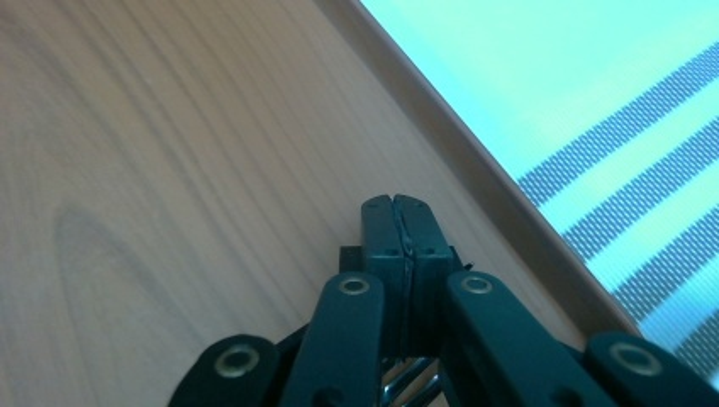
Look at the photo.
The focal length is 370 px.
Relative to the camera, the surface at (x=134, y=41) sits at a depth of 13.7 cm.
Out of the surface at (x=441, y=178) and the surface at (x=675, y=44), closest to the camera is the surface at (x=441, y=178).
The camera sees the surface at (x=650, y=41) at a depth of 15.2 cm.
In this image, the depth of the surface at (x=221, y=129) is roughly 12.7 cm.
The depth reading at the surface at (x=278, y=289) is 11.1 cm.
